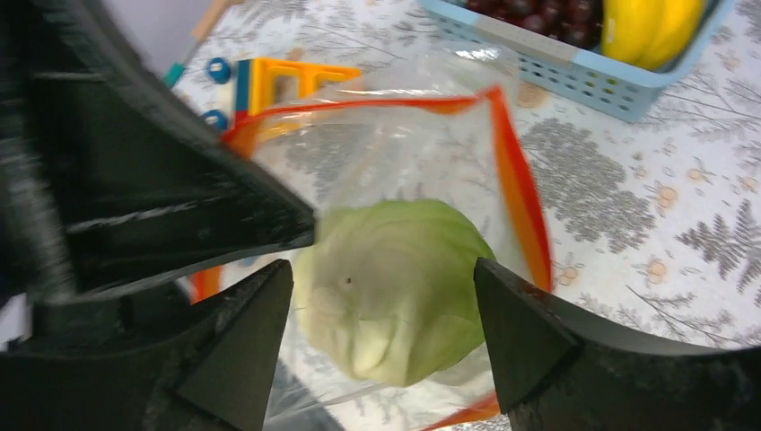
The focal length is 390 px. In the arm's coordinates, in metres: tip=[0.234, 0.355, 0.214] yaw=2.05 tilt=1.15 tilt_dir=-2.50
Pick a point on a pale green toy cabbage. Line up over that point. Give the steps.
Pale green toy cabbage: pixel (384, 289)
Going straight down, the gripper lands at: (382, 267)
Offset right in the image ≈ 0.001 m
Offset up in the image ≈ -0.009 m
Image right, in the arm's axes = (cos(yaw), sin(yaw)) = (cos(2.05), sin(2.05)) = (-0.461, 0.887)
Image up, in the arm's axes = (-sin(yaw), cos(yaw)) = (-0.887, -0.461)
Move = offset right × image right + offset up × image up = 0.001 × (-0.461, 0.887) + (-0.009) × (-0.887, -0.461) = (0.008, 0.005) m
Target = tip + move = (0.234, 0.355) + (0.008, 0.005) = (0.242, 0.360) m
Length of the move = √(0.008² + 0.005²) = 0.009 m
Lined up before moving (within 0.02 m)? 0.009 < 0.02, so yes
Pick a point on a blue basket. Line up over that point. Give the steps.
Blue basket: pixel (616, 92)
Going straight down, the gripper lands at: (382, 267)
Offset right in the image ≈ 0.126 m
Offset up in the image ≈ 0.143 m
Image right, in the arm's axes = (cos(yaw), sin(yaw)) = (cos(2.05), sin(2.05)) = (-0.461, 0.887)
Image up, in the arm's axes = (-sin(yaw), cos(yaw)) = (-0.887, -0.461)
Move = offset right × image right + offset up × image up = 0.126 × (-0.461, 0.887) + 0.143 × (-0.887, -0.461) = (-0.185, 0.046) m
Target = tip + move = (0.234, 0.355) + (-0.185, 0.046) = (0.049, 0.401) m
Length of the move = √((-0.185)² + 0.046²) = 0.191 m
Lined up before moving (within 0.02 m)? 0.191 ≥ 0.02, so no
